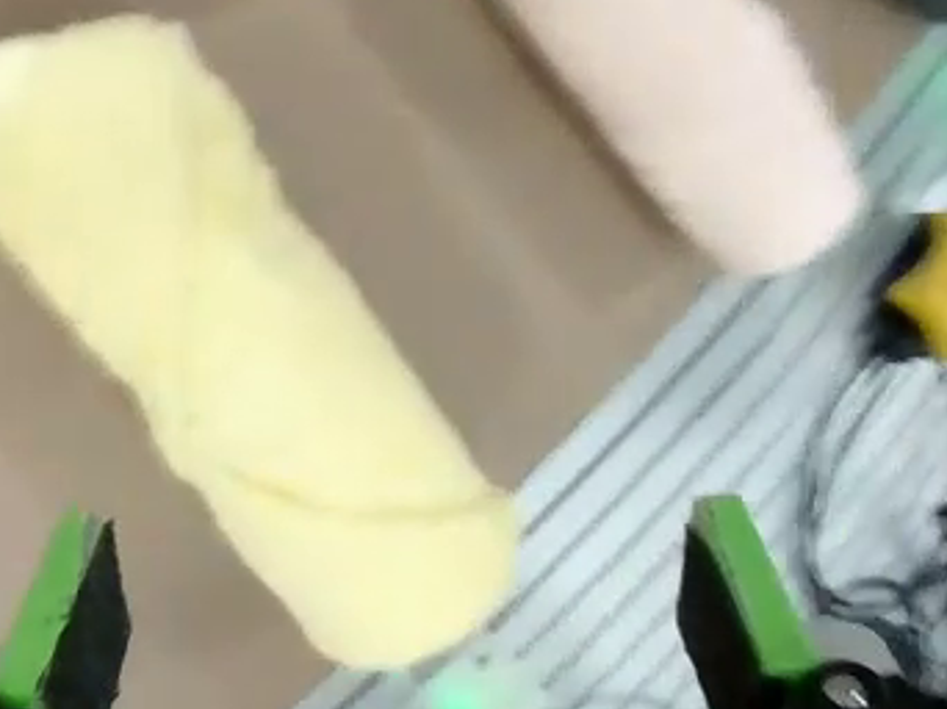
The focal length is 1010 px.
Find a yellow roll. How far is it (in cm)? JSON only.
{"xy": [89, 145], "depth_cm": 25.3}
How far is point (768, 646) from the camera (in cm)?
10.1
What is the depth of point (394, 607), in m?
0.29
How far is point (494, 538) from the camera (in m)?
0.30
